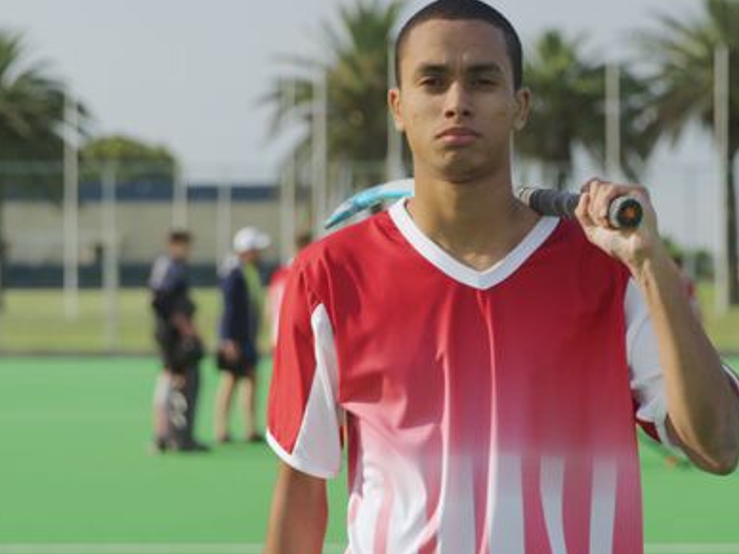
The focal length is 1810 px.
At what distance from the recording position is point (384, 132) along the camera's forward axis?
165 feet

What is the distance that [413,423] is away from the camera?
2844mm

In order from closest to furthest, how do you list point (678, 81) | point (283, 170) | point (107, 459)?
point (107, 459), point (283, 170), point (678, 81)

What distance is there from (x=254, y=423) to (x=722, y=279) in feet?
78.3

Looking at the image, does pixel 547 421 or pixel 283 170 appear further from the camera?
pixel 283 170

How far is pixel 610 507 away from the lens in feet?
9.42

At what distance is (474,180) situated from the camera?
9.38 feet

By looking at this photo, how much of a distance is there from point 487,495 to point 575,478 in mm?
150

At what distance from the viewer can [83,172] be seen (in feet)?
151

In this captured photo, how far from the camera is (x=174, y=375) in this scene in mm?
14705

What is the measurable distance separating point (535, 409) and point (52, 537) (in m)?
7.58

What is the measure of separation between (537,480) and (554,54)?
51.6 metres

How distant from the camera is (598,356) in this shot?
2830 mm

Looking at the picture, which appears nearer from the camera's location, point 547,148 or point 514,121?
point 514,121

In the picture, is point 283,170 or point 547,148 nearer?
point 283,170

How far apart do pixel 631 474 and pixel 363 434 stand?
1.43ft

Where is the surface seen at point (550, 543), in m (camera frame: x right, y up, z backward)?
(0.28, -0.41, -2.80)

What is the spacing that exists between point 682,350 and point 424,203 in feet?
1.71

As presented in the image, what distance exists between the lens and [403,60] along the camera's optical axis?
2.90m

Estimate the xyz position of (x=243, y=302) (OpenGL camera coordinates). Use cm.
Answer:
(-110, -22, -1586)

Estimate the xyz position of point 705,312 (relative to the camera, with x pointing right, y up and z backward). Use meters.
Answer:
(6.92, -0.73, -37.05)

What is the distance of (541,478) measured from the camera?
2.83m

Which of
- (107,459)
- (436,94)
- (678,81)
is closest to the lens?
(436,94)
